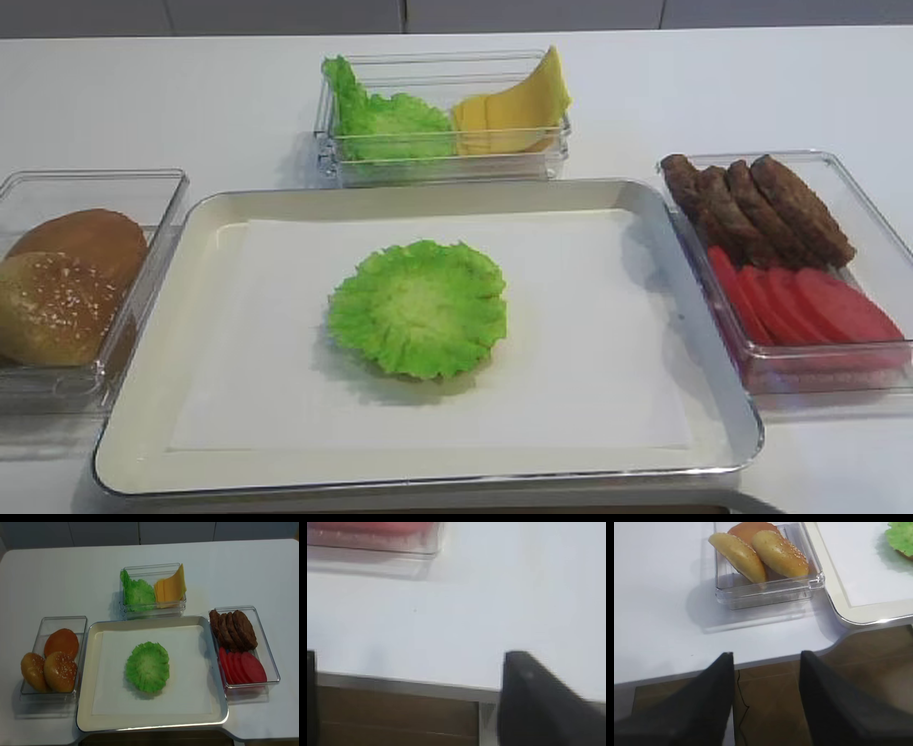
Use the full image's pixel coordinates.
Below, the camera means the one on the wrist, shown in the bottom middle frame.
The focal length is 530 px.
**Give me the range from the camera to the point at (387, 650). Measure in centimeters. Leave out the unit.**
29.4

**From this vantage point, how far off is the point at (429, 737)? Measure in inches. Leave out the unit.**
45.3

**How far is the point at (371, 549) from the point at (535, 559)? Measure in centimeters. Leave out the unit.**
10.5

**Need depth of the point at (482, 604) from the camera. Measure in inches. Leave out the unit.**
12.5

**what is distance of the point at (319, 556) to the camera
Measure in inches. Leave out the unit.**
12.6

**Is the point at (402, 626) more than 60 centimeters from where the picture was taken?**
no

